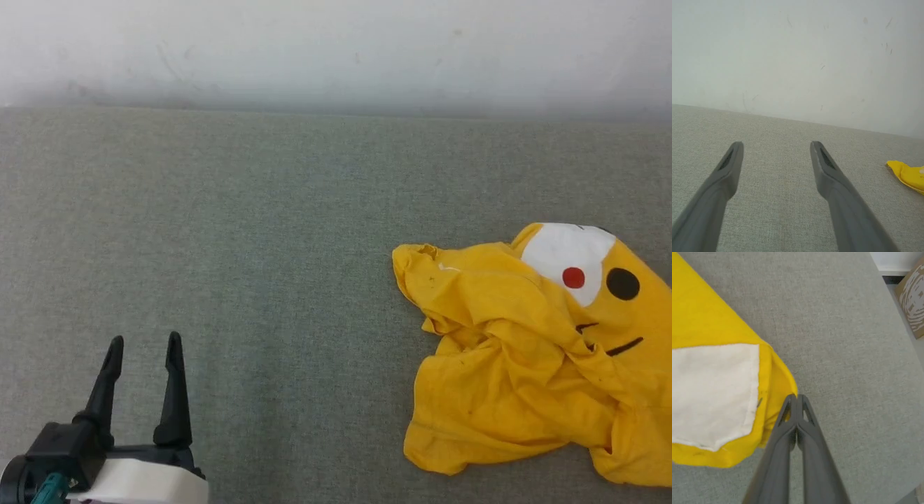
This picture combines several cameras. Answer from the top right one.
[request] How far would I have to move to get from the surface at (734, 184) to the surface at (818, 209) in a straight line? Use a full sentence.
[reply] The distance of the surface at (734, 184) from the surface at (818, 209) is about 16.2 cm.
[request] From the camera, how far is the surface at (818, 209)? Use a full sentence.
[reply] From the viewpoint of this photo, the surface at (818, 209) is 21.7 cm away.
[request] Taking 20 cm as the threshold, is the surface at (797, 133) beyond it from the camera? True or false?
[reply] true
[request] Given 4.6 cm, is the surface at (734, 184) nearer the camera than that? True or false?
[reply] false
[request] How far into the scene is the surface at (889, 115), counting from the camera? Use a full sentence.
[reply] The camera is separated from the surface at (889, 115) by 60.6 cm.
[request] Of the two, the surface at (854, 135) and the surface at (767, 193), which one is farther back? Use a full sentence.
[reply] Of the surface at (854, 135) and the surface at (767, 193), the more distant from the viewpoint is the surface at (854, 135).
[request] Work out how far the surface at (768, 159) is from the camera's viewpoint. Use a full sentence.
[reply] Looking through the camera, the surface at (768, 159) is about 27.8 cm away.
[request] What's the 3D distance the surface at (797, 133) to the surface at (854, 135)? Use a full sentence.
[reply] The surface at (797, 133) and the surface at (854, 135) are 14.3 cm apart.
